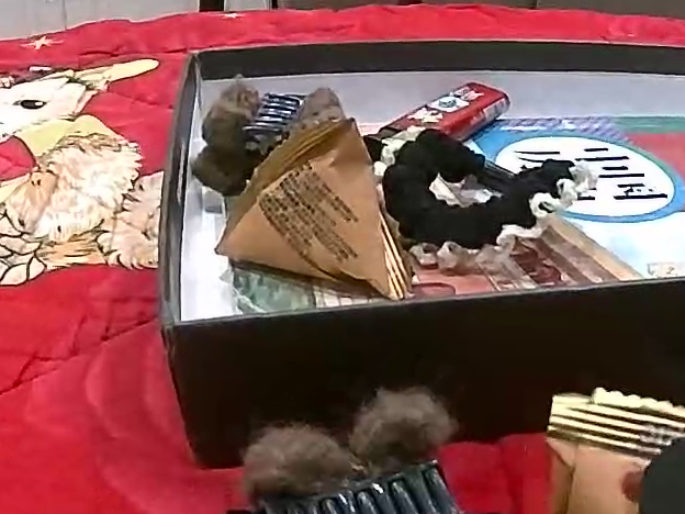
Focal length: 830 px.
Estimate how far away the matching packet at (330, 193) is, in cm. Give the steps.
Physical size ~ 4.7 cm
Edge pixels: (311, 275), (347, 120)
Apparent size = sqrt((347 - 311)**2 + (275 - 120)**2) = 159 px
Depth = focal length * physical size / apparent size = 830 * 4.7 / 159 = 24.5 cm
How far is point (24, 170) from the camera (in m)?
0.333
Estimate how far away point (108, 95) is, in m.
0.418
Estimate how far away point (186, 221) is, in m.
0.263
